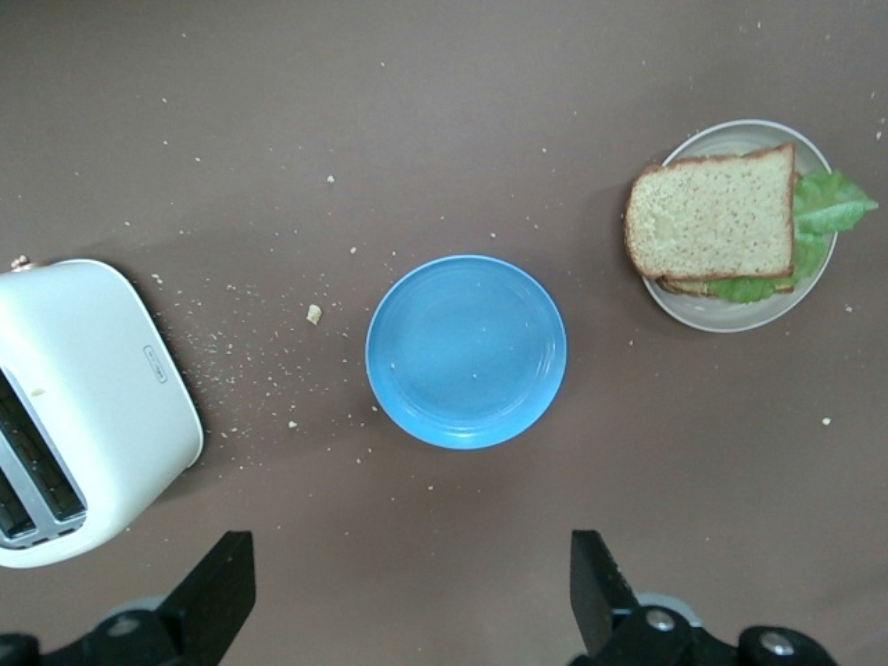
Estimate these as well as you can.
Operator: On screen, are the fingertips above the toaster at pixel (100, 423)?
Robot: No.
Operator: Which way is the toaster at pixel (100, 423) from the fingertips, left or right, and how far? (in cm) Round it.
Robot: Lining my fingers up with the toaster at pixel (100, 423) takes a sideways move of 26 cm to the left.
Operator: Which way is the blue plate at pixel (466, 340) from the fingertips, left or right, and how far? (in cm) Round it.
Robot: Lining my fingers up with the blue plate at pixel (466, 340) takes a sideways move of 3 cm to the right.
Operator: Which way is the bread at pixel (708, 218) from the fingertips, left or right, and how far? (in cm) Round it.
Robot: Lining my fingers up with the bread at pixel (708, 218) takes a sideways move of 24 cm to the right.
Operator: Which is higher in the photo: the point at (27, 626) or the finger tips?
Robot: The finger tips are higher in the photo.
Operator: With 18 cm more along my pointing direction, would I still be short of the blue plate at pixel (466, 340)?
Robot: Yes
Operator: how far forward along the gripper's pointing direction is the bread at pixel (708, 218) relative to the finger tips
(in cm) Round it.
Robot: The fingertips would draw level with the bread at pixel (708, 218) after a forward move of 33 cm.
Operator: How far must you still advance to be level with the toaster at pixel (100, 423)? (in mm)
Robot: Along the tool axis, the toaster at pixel (100, 423) sits beyond the tool tip by 242 mm.
